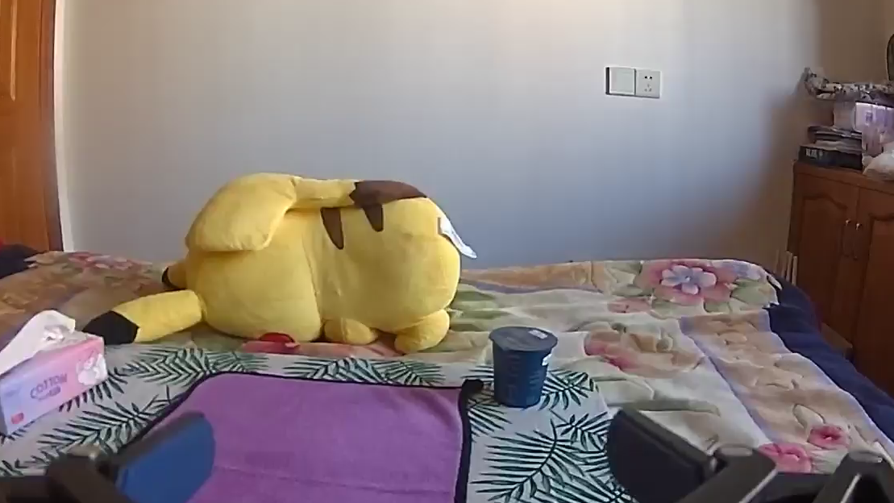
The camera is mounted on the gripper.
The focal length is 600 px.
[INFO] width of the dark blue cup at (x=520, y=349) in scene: 5.2 cm
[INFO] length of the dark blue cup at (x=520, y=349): 8.1 cm
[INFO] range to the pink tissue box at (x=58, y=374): 51.4 cm
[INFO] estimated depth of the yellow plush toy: 77.0 cm
